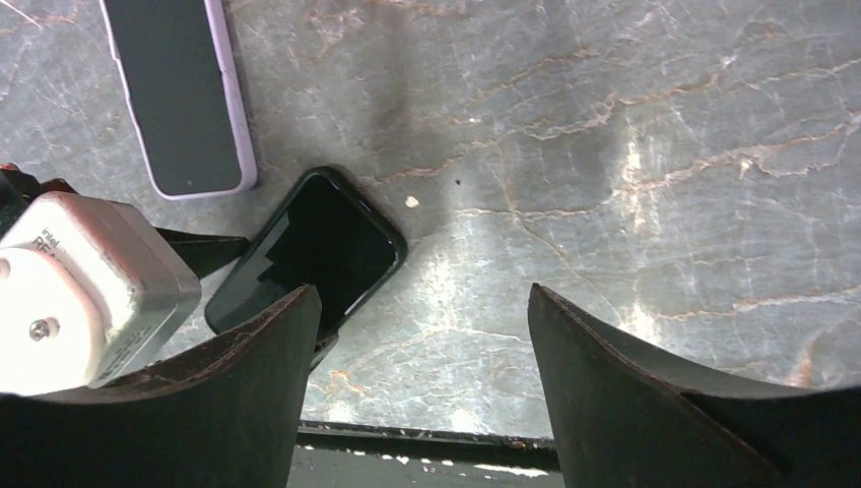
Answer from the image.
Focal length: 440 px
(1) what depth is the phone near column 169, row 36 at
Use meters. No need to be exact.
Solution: It's about 0.25 meters away.
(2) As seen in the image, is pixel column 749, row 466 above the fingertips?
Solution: No.
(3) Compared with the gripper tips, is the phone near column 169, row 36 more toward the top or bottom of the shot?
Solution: The phone near column 169, row 36 is nearer the top of the shot than the gripper tips.
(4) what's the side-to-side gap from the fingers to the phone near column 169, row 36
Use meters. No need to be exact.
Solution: Best guess: 0.14 meters left.
